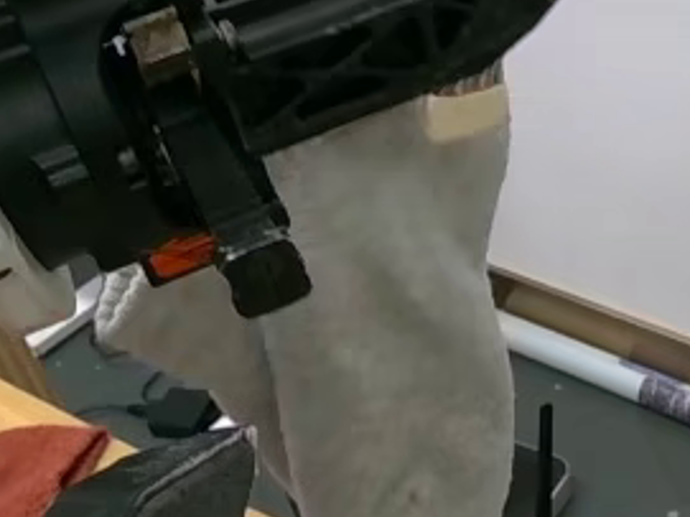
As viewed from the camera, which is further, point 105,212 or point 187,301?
point 187,301

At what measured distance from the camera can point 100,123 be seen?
6.51 inches

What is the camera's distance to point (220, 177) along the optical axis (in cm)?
16.9

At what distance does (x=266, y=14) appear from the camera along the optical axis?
0.538 feet

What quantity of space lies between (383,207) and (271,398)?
72 mm

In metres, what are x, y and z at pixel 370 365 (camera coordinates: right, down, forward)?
(0.007, 0.028, 0.262)

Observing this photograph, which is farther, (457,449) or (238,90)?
(457,449)

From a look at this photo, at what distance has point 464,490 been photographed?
1.001 ft

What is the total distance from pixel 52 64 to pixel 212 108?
0.024 metres

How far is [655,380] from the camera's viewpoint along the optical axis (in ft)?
3.818

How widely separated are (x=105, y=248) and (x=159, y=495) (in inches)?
4.09

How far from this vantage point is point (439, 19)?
0.547 ft

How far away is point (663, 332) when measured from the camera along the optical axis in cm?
118.0

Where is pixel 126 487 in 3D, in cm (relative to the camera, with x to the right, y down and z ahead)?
(-1.7, 1.9, 8.2)

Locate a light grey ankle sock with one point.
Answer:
(383,337)

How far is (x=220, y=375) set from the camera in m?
0.259
